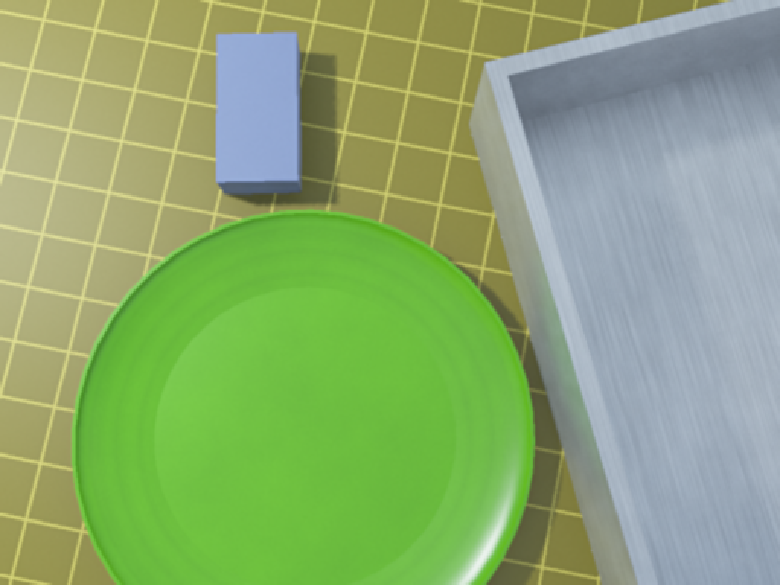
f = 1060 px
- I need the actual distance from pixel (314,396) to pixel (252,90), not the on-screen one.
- ~168 mm
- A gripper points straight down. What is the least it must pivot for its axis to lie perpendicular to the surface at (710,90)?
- ~0°
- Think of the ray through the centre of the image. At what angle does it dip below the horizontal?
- ~81°
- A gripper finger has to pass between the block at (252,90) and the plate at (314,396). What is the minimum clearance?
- ~14 mm
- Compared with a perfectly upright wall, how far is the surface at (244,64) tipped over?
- ~90°
